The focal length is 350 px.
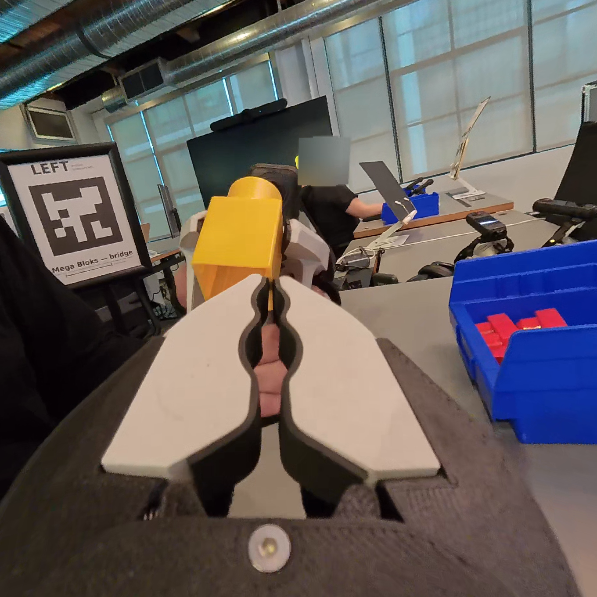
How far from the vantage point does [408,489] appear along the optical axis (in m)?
0.063

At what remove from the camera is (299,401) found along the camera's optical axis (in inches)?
3.05

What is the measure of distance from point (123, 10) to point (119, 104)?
1.939 metres

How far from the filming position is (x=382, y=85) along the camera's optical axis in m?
4.658

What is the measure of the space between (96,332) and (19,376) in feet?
0.417

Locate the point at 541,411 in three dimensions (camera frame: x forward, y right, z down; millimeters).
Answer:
(274, 174, 83)

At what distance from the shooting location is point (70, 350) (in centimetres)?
37.4

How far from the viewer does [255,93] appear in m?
4.828

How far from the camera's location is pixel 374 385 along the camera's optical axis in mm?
83

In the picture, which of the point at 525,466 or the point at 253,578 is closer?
the point at 253,578

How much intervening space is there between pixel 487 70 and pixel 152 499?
18.371ft

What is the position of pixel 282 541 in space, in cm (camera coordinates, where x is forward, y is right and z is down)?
(5.1, -0.3, 3.6)

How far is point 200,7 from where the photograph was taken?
3.139m

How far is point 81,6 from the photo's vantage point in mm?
3175

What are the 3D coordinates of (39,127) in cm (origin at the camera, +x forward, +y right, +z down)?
(452.1, -355.4, -232.2)

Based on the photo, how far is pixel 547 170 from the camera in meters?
4.518

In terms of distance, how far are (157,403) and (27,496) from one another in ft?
0.085

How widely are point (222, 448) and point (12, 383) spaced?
31.5 centimetres

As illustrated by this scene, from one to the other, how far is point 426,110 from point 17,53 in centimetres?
463.1
